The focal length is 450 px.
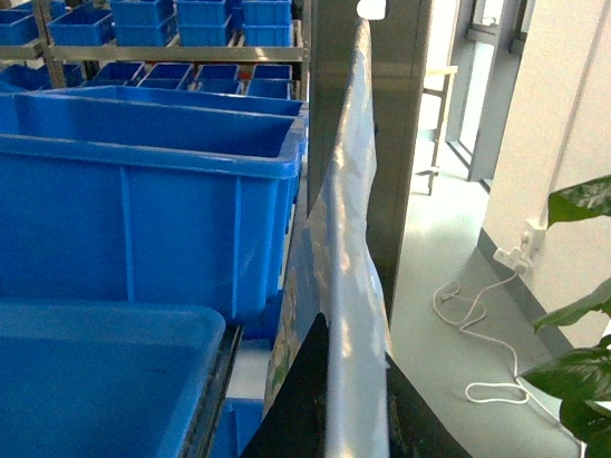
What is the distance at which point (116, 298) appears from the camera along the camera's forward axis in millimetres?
418

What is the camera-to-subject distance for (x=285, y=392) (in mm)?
73

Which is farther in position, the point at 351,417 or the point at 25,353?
the point at 25,353

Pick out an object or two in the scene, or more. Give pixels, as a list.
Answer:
- thin silvery sheet (350,226)

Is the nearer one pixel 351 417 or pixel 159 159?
pixel 351 417

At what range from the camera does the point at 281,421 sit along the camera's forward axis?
0.067m

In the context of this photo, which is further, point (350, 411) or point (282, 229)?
point (282, 229)

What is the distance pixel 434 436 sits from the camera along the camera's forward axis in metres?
0.066

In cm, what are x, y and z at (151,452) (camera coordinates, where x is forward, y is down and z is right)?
(30.2, 15.3, -10.5)

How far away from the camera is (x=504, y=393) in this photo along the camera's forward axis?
1.386m

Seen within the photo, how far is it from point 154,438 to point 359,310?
0.935 feet

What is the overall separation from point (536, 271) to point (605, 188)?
0.869 meters

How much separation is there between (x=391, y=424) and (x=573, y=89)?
154.2 centimetres

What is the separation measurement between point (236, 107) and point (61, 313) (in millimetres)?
666

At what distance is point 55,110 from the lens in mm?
698

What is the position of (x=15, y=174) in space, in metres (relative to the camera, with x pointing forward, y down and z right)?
(0.379, -0.047, -0.251)

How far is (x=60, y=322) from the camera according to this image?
0.403 metres

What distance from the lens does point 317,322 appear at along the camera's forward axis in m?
0.091
